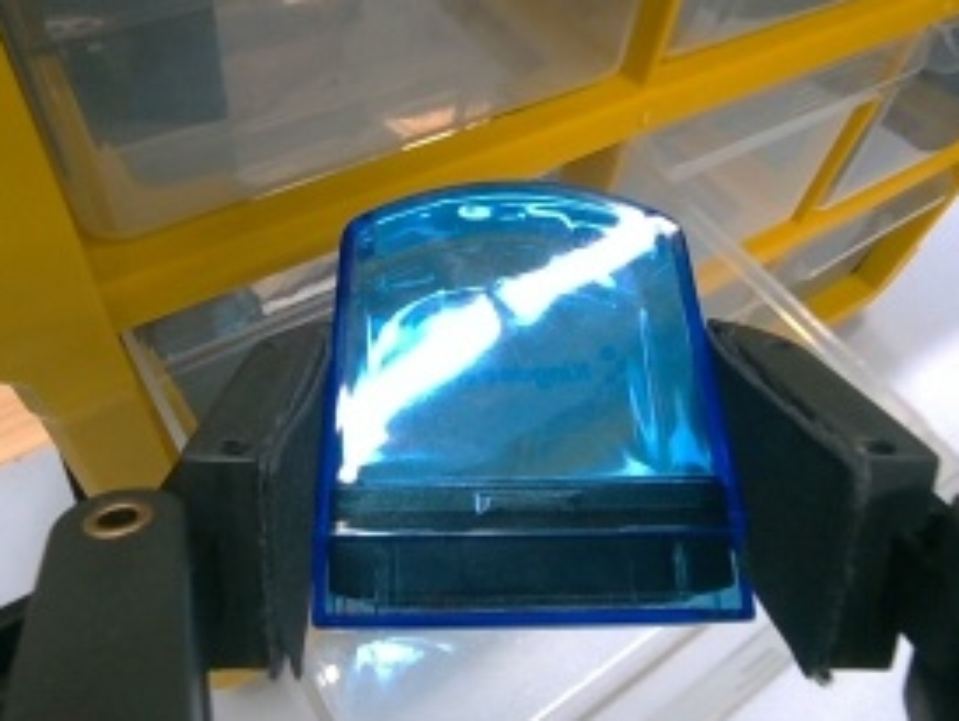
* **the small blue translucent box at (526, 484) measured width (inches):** 2
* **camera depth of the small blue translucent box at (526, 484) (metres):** 0.09
